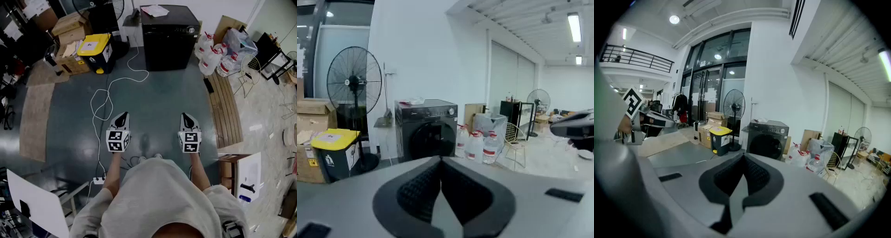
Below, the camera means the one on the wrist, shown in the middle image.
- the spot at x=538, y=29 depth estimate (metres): 1.97
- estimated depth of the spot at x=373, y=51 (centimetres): 125
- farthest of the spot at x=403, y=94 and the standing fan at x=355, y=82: spot at x=403, y=94
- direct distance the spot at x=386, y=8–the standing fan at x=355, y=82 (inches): 48
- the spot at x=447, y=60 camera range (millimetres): 1866
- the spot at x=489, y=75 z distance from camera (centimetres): 246
